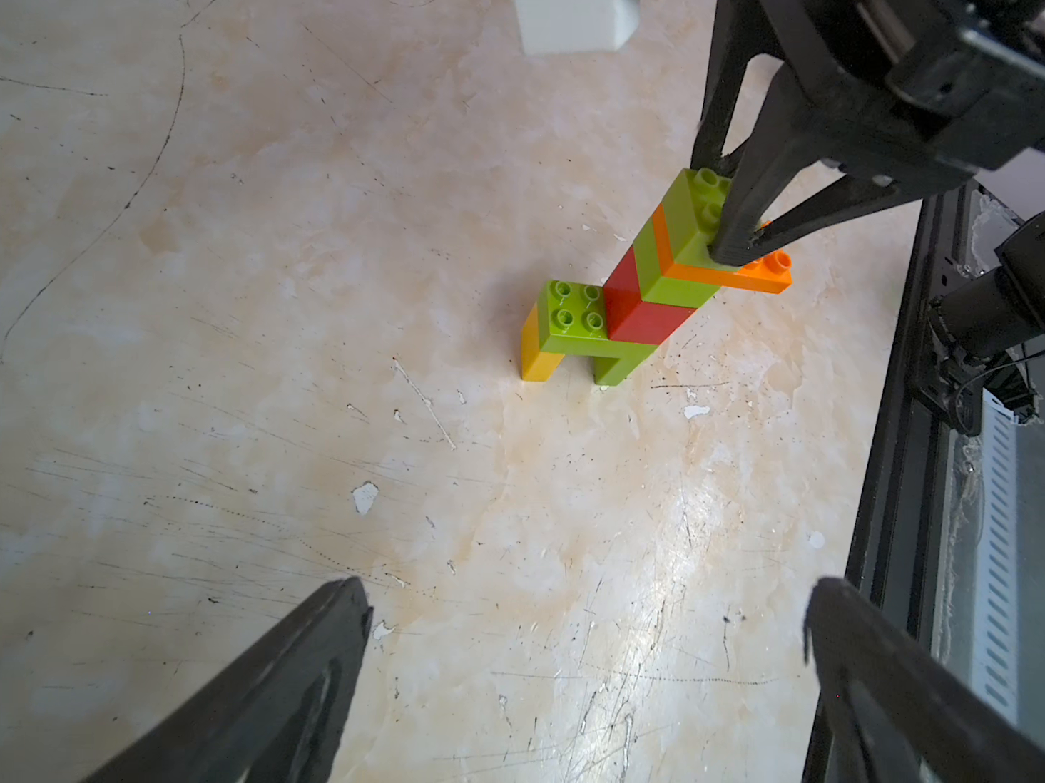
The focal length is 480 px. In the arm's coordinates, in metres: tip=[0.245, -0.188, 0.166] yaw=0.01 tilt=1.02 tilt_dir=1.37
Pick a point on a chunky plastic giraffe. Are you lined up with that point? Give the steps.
Chunky plastic giraffe: at (635, 302)
Where the gripper would land if lowered straight down: (470, 620)
Error right in the image ~ 0.051 m
Error up in the image ~ 0.121 m
Image right, in the arm's axes = (cos(yaw), sin(yaw)) = (cos(0.01), sin(0.01)) = (1.000, 0.010)
Image up, in the arm's axes = (-sin(yaw), cos(yaw)) = (-0.010, 1.000)
Move = error right * image right + error up * image up = 0.051 * (1.000, 0.010) + 0.121 * (-0.010, 1.000) = (0.050, 0.122) m
Goal = tip + move = (0.245, -0.188) + (0.050, 0.122) = (0.295, -0.066) m
Distance to move = sqrt(0.050**2 + 0.122**2) = 0.132 m
Lined up (within 0.02 m)? 0.132 >= 0.02, so no
